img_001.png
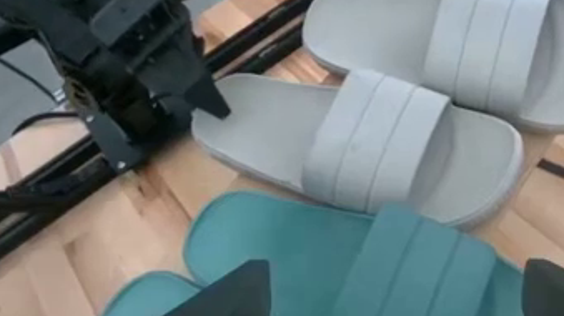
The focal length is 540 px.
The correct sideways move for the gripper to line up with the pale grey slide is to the right.
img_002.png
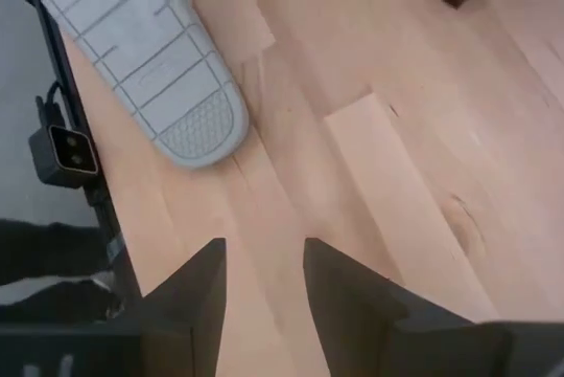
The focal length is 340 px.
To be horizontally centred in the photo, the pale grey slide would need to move right.
